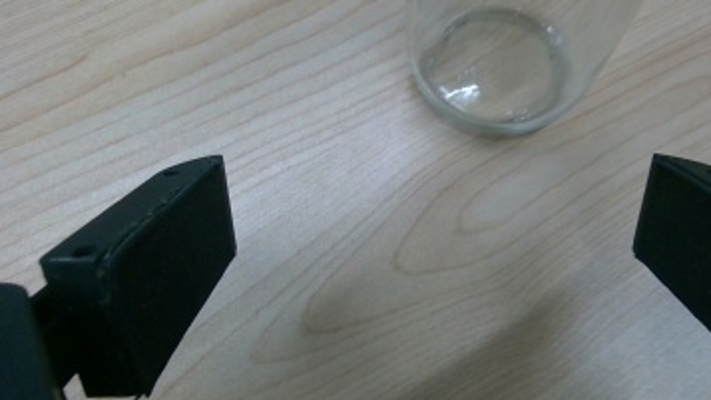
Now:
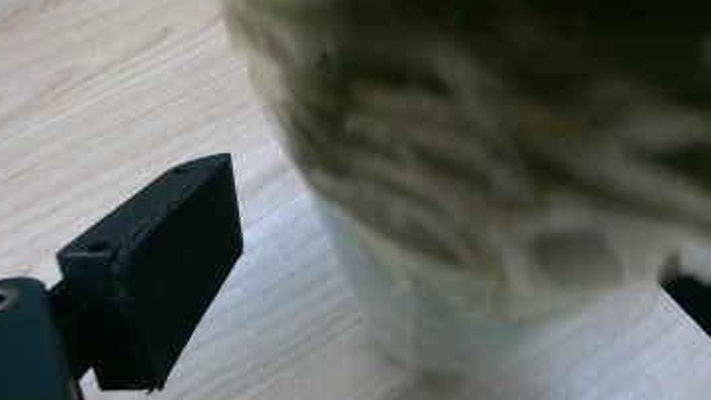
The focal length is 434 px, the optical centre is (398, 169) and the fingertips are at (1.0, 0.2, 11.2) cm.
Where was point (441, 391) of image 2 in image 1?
[505, 150]
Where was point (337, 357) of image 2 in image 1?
[393, 125]
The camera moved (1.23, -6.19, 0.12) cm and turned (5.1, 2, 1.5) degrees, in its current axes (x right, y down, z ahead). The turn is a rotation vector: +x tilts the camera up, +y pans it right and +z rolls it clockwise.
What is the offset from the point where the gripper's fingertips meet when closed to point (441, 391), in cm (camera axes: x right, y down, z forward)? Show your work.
In image 1: (505, 150)
Lens distortion: small
With the camera's turn undone = (505, 150) rotated by (-5.1, -2, -1.5) degrees = (489, 186)
Disparity in y = 186 - 391 = -205 px
Pixels from centre = 186 - 169 = 17 px
Depth = (focal length × move down - pixels from centre × move ahead) / disparity = (434 × (-6.19) - 17 × 0.12) / (-205) = (-2686.46 - 2.04) / (-205) = -2688.5 / (-205) = 13.1 cm
Right of the camera = (x - centre x) × depth / focal length = (441 - 398) × 13.1 / 434 = 1.3 cm
Down from the camera = (y - centre y) × depth / focal length = (391 - 169) × 13.1 / 434 = 6.7 cm
From the fingertips = (right, down, depth) - fingertips = (1.3, 6.7, 13.1) - (1.0, 0.2, 11.2) = (0.3, 6.5, 1.9) cm
Would closing now pinch that exact spot? no
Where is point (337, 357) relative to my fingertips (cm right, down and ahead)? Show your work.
In image 1: (393, 125)
Lens distortion: small
With the camera's turn undone = (393, 125) rotated by (-5.1, -2, -1.5) degrees = (377, 164)
Disparity in y = 164 - 357 = -193 px
Pixels from centre = 164 - 169 = -5 px
Depth = (focal length × move down - pixels from centre × move ahead) / disparity = (434 × (-6.19) - (-5) × 0.12) / (-193) = (-2686.46 - (-0.6)) / (-193) = -2685.86 / (-193) = 13.9 cm
Right of the camera = (x - centre x) × depth / focal length = (337 - 398) × 13.9 / 434 = -2.0 cm
Down from the camera = (y - centre y) × depth / focal length = (357 - 169) × 13.9 / 434 = 6.0 cm
From the fingertips = (right, down, depth) - fingertips = (-2.0, 6.0, 13.9) - (1.0, 0.2, 11.2) = (-3.0, 5.8, 2.7) cm
Would closing now pinch that exact spot? no
